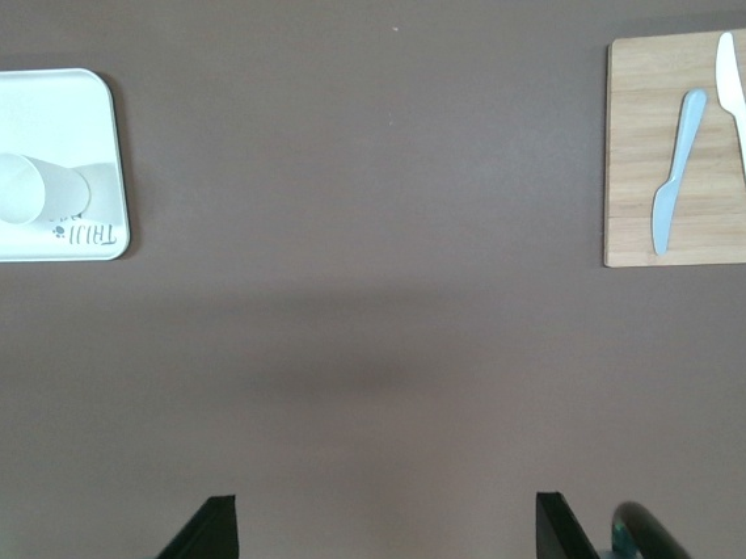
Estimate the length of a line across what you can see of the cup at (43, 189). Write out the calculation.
Actual size ≈ 6.6 cm
Opposite edges: (43, 162), (43, 219)
Size in the image = 219 - 162 = 57 px
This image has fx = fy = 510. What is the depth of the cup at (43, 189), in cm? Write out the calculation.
Distance from the camera = focal length × actual size / size in the image = 510 × 6.6 / 57 = 59.1 cm
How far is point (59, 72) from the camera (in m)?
0.583
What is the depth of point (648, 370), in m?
0.598
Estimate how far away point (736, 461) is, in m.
0.611
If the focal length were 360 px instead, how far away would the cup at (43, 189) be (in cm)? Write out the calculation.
Distance from the camera = focal length × actual size / size in the image = 360 × 6.6 / 57 = 41.7 cm
